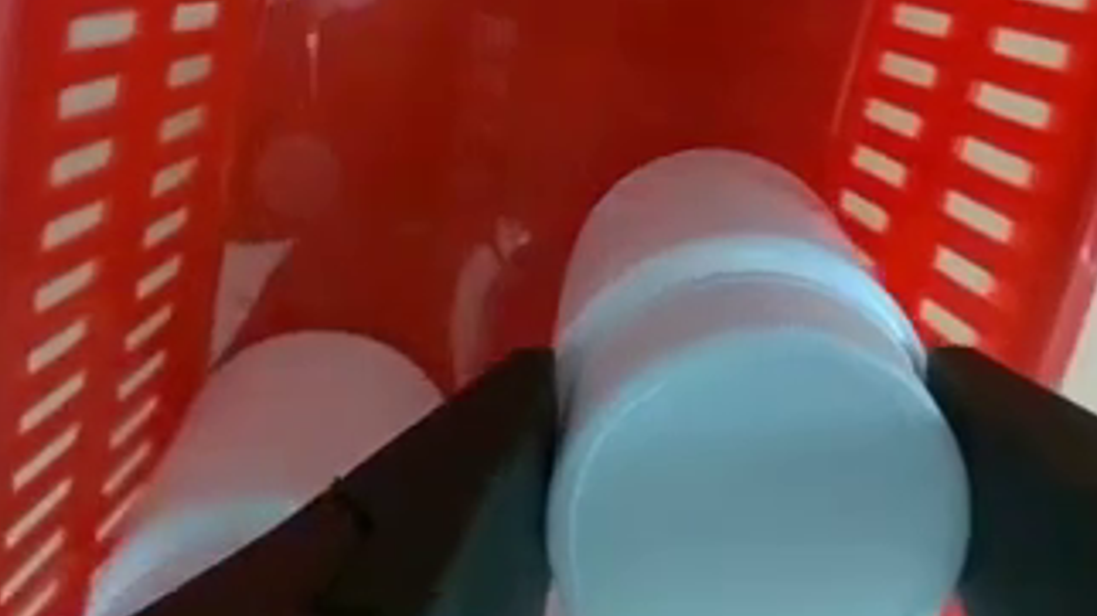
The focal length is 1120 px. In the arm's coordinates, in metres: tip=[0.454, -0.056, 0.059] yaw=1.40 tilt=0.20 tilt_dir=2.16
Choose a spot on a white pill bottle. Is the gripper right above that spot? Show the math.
White pill bottle: pixel (751, 505)
Spot straight below the gripper: (770, 406)
Offset right in the image ≈ -0.006 m
Offset up in the image ≈ 0.001 m
Image right, in the arm's axes = (cos(yaw), sin(yaw)) = (cos(1.40), sin(1.40)) = (0.170, 0.985)
Image up, in the arm's axes = (-sin(yaw), cos(yaw)) = (-0.985, 0.170)
Move = offset right · image right + offset up · image up = -0.006 · (0.170, 0.985) + 0.001 · (-0.985, 0.170) = (-0.002, -0.006) m
Goal = tip + move = (0.454, -0.056) + (-0.002, -0.006) = (0.452, -0.062) m
Length of the move = √((-0.002)² + (-0.006)²) = 0.006 m
Lined up (within 0.02 m)? 0.006 < 0.02, so yes
